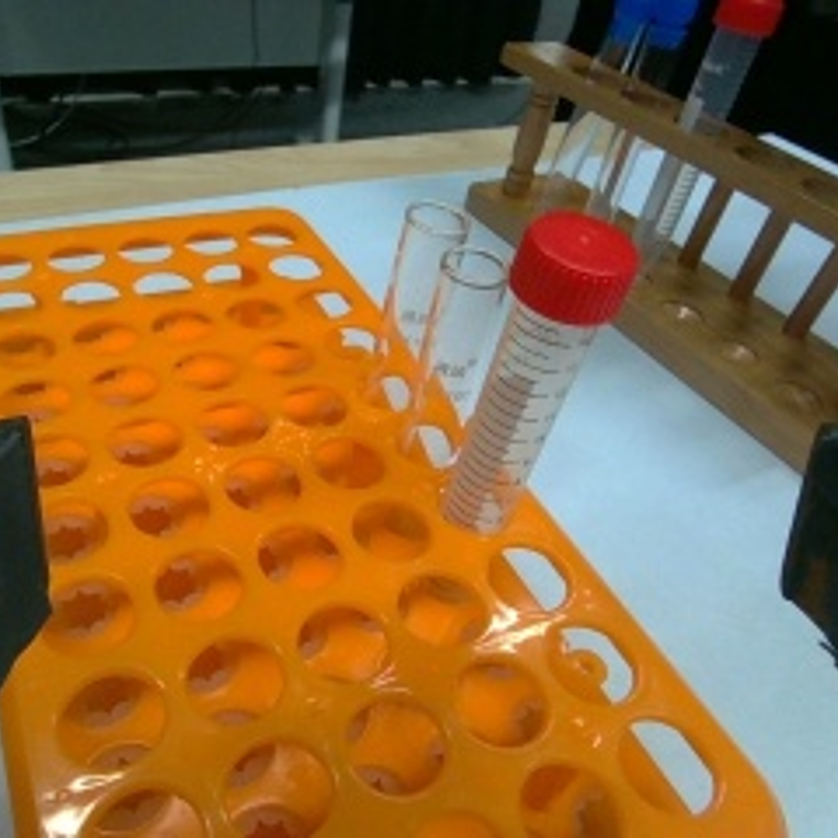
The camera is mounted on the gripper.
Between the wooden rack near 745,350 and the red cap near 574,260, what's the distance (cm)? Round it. 23
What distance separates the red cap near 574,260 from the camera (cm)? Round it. 13
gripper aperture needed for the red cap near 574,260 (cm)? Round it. 2
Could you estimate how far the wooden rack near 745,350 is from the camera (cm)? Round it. 31
